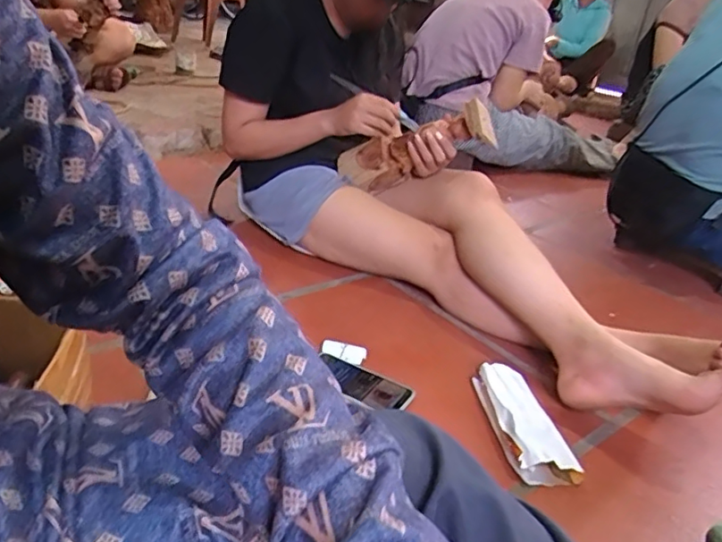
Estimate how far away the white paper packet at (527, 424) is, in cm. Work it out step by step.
Edges: (481, 363), (563, 486)
Physical span ≈ 20.3 cm
Apparent span = sqrt((563 - 481)^2 + (486 - 363)^2) = 148 px
Focal length ≈ 560 px
Distance = focal length * physical span / apparent span = 560 * 20.3 / 148 = 76.8 cm
